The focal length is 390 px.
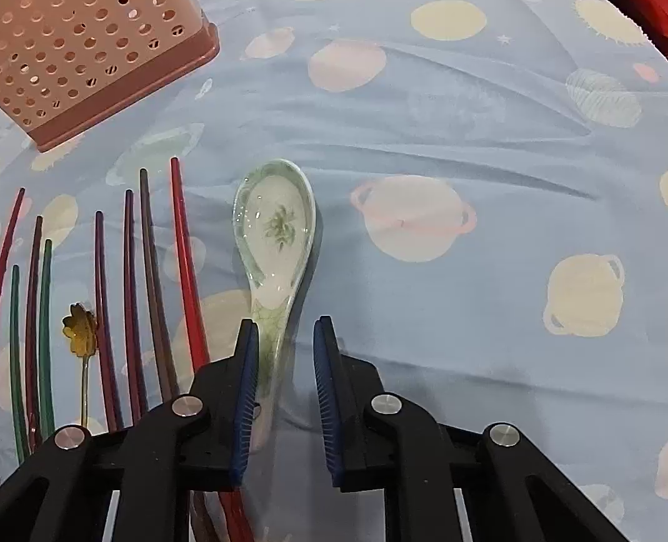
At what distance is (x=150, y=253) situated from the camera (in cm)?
17.7

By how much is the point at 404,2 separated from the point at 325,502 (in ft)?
0.97

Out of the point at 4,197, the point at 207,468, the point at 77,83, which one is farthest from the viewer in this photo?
the point at 4,197

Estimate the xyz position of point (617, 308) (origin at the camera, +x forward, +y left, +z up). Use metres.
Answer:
(0.125, -0.115, -0.018)

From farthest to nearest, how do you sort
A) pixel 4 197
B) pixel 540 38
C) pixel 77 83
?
pixel 4 197
pixel 77 83
pixel 540 38

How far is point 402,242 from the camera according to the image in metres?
0.16

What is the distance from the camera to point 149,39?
0.689ft

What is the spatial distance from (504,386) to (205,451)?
103 millimetres

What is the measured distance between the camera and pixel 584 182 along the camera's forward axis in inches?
5.82

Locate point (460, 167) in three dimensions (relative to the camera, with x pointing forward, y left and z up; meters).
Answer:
(0.163, -0.058, 0.045)

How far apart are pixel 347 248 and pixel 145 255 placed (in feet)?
0.33

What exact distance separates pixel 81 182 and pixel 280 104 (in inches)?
5.79

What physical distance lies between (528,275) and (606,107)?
0.12 metres

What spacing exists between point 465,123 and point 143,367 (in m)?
0.19

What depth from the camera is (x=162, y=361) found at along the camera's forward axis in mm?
153

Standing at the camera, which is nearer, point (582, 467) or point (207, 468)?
point (207, 468)

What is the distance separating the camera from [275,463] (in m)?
0.13

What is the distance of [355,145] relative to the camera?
17.9 centimetres

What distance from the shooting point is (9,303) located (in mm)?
191

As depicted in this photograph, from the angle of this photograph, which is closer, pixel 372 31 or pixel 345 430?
pixel 345 430

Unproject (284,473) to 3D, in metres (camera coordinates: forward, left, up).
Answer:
(0.129, 0.016, -0.075)

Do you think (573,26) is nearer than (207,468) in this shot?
No

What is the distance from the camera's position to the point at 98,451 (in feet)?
0.22
